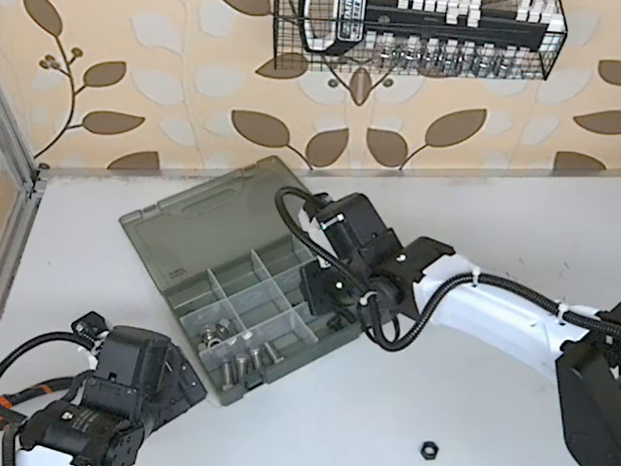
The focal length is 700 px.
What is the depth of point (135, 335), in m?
0.638
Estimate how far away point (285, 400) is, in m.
0.977
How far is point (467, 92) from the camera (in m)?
1.136
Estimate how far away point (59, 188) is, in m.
1.226
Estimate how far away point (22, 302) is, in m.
1.076
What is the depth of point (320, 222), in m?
0.776
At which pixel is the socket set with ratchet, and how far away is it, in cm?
(410, 30), 86.1 cm
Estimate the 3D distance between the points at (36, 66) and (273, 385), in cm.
62.6
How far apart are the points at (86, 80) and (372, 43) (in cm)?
49.7
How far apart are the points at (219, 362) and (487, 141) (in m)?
0.597
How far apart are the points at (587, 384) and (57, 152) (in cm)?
101.0
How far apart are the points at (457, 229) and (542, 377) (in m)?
0.615
